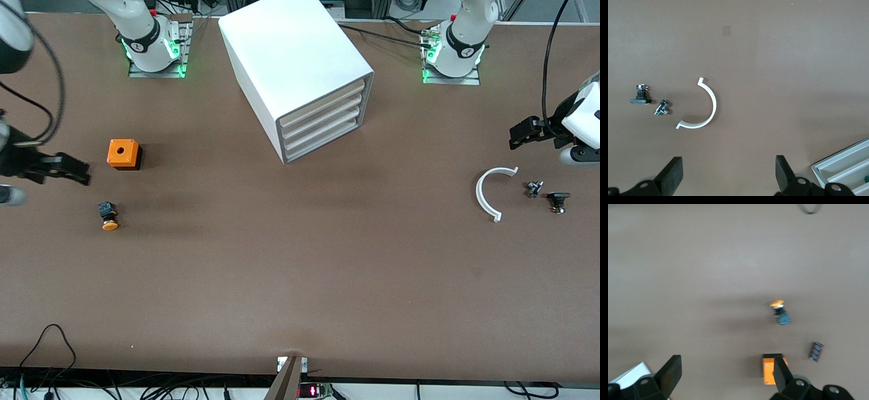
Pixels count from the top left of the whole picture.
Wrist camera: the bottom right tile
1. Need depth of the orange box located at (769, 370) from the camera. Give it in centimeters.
I'd say 51.4 centimeters.
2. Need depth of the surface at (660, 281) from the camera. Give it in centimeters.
I'd say 54.4 centimeters.
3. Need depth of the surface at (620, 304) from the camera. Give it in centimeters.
I'd say 56.8 centimeters.
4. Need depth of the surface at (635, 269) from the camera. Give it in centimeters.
I'd say 54.2 centimeters.
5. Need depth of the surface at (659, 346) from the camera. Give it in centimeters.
I'd say 58.5 centimeters.
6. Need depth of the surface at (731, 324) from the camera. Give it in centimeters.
I'd say 55.3 centimeters.
